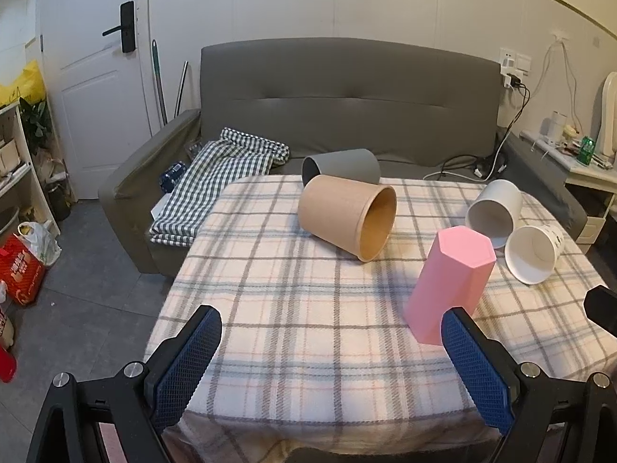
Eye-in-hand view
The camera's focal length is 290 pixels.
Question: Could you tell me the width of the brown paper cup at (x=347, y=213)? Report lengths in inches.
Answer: 2.9 inches

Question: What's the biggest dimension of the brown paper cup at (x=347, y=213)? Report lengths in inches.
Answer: 4.6 inches

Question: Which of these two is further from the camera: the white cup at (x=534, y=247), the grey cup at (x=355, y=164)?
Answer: The grey cup

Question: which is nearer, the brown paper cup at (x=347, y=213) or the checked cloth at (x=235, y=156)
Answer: The brown paper cup

